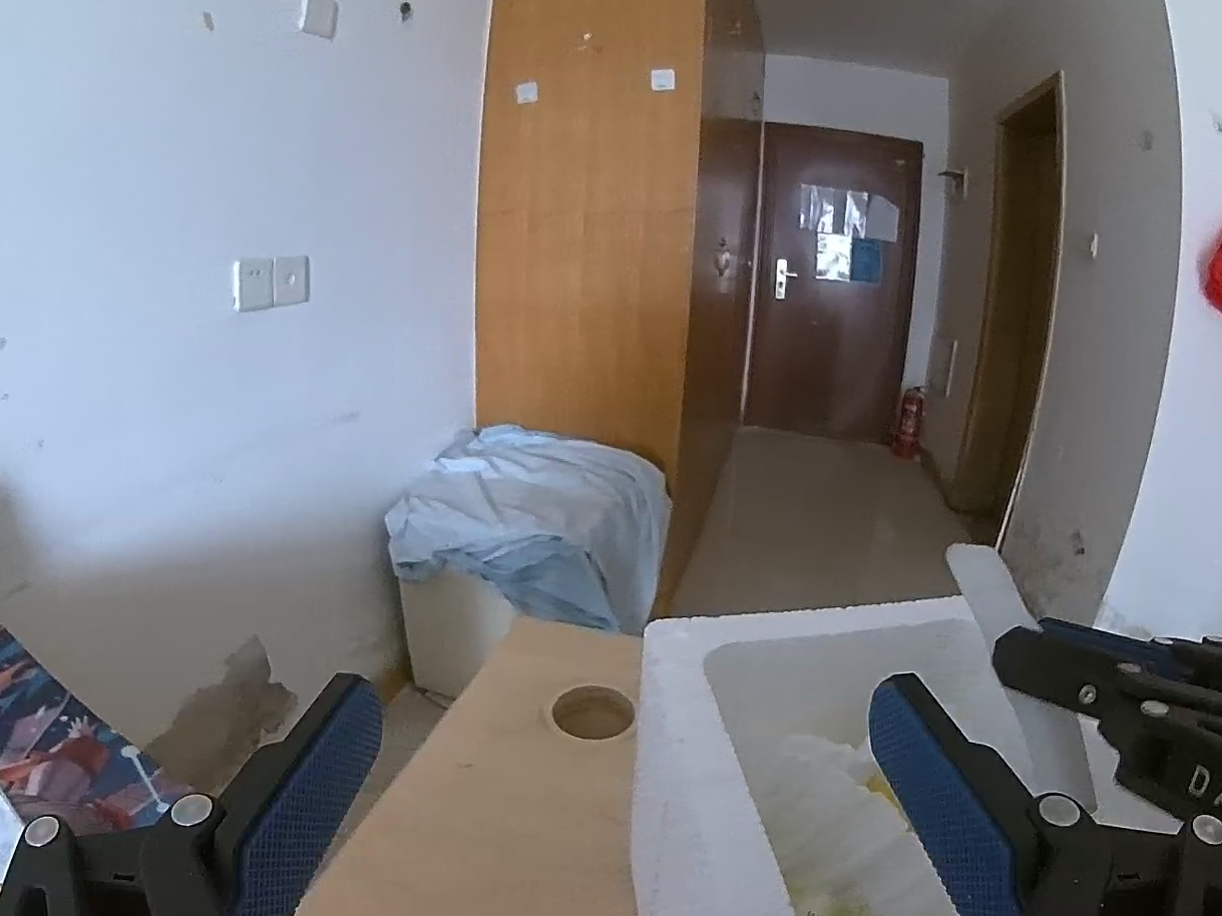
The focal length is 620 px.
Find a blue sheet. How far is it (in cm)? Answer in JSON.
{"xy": [540, 508], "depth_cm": 132.4}
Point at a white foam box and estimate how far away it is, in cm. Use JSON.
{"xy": [691, 809], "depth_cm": 15.8}
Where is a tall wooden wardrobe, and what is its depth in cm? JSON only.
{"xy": [600, 157], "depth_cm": 137.6}
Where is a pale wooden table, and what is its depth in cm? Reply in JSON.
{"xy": [470, 859], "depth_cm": 29.5}
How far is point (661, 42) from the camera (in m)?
1.222
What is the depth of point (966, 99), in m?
2.544
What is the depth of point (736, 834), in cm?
14.9
